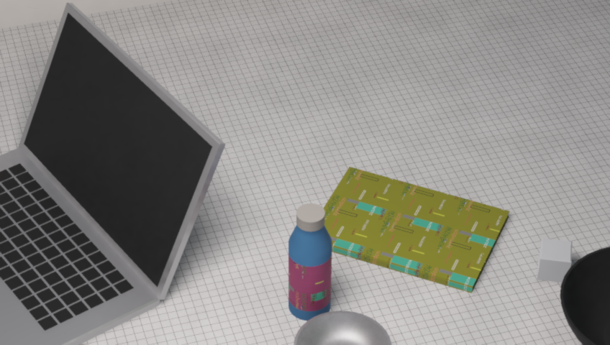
Distance, the book located at column 412, row 228 to the laptop located at column 96, row 193? I need it in m. Just the number. 0.37
From the camera, how far is the book located at column 412, row 228? I need it in m. Just the number. 1.78
What's the distance from my viewpoint to the bottle located at column 309, row 264? I need it in m. Just the number. 1.63
Which is the more faraway one, the block located at column 554, row 259 or pixel column 426, row 96? pixel column 426, row 96
Distance of the laptop located at column 96, row 193 from the lens? I need it in m. Just the number. 1.77
How far are pixel column 1, row 236 and the block located at column 554, row 259 from each other? I need it in m. Just the number. 0.63
